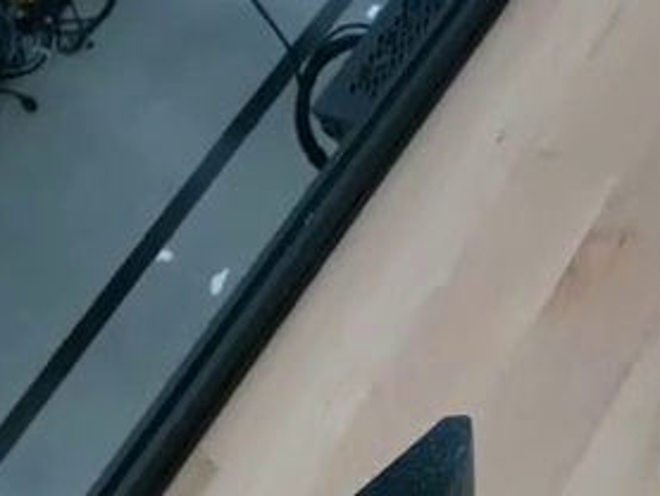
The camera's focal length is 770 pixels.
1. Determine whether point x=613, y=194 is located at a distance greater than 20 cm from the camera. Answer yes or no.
yes
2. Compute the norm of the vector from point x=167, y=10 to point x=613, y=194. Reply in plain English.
The distance separating point x=167, y=10 and point x=613, y=194 is roughly 211.7 cm.
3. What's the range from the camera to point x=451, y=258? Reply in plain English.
The camera sees point x=451, y=258 at a depth of 35.3 cm.
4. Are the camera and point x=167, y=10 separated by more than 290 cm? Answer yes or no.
no
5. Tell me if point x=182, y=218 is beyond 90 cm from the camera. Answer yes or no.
yes
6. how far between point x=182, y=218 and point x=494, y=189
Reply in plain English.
Point x=182, y=218 and point x=494, y=189 sit about 152.2 cm from each other.
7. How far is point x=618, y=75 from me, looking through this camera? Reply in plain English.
In this image, the depth of point x=618, y=75 is roughly 36.0 cm.
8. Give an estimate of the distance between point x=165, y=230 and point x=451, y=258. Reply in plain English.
The distance of point x=165, y=230 from point x=451, y=258 is about 154.1 cm.
